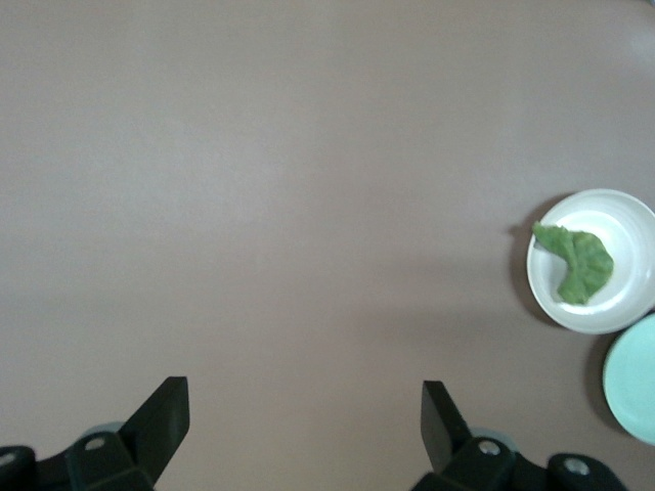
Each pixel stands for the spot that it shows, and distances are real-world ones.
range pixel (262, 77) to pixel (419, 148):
238 mm
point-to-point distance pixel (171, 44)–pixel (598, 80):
592 mm
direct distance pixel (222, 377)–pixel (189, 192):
270 mm
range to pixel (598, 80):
547 mm
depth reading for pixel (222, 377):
574 mm
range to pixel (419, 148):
552 mm
